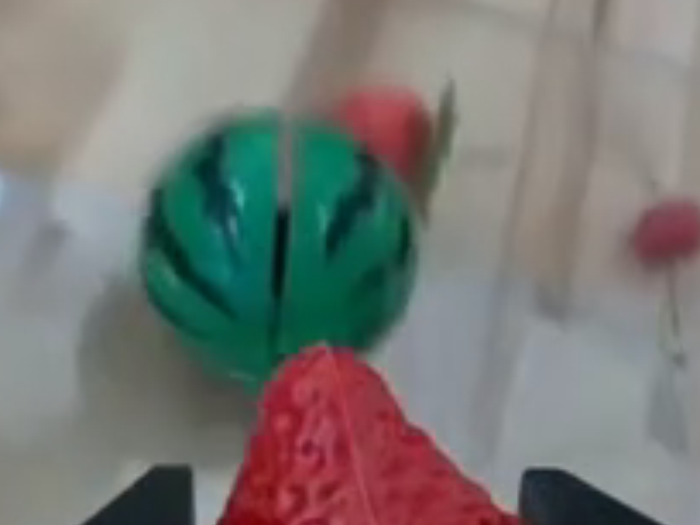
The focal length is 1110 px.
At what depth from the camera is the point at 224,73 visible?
322 millimetres

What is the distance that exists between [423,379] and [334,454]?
0.202 m

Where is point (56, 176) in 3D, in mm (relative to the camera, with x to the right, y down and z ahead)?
(-75, -22, 280)

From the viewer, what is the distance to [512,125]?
0.363 metres

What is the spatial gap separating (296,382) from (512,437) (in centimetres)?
20.5

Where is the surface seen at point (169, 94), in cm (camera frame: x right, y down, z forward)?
(-5.1, -4.7, 31.0)

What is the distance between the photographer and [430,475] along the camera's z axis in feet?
0.319

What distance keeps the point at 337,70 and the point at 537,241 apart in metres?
0.079

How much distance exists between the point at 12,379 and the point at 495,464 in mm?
126

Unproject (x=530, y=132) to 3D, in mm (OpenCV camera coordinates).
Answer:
(57, -41, 365)

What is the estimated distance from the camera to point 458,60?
0.368 meters

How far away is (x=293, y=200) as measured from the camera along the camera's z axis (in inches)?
9.01

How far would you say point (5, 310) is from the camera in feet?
0.836

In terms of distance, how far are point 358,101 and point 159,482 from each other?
0.220m

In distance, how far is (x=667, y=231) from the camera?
0.348m

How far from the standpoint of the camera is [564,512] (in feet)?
0.311

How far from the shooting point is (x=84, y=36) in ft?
1.006
